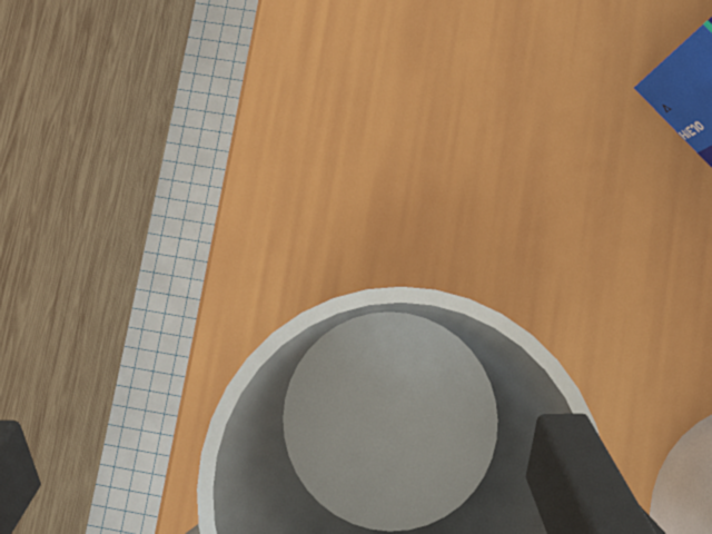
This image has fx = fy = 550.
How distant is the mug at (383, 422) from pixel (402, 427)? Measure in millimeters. 6 millimeters
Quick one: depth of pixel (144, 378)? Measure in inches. 33.7 inches
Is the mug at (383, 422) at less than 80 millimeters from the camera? nope
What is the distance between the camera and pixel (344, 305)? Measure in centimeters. 10.6 centimeters
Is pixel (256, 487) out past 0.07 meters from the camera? yep
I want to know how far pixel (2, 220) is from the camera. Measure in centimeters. 54.7 centimeters
